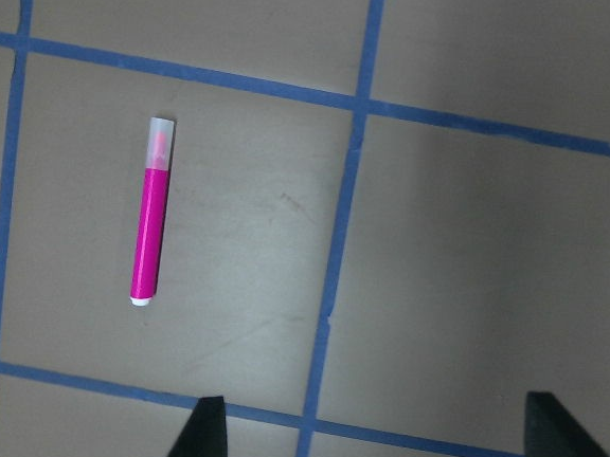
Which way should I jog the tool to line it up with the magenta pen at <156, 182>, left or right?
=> For the magenta pen at <156, 182>, it's left.
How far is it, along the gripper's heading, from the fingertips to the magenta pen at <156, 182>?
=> Approximately 7.5 inches.
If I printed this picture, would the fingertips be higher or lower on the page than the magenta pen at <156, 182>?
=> In the picture, the fingertips appear lower than the magenta pen at <156, 182>.
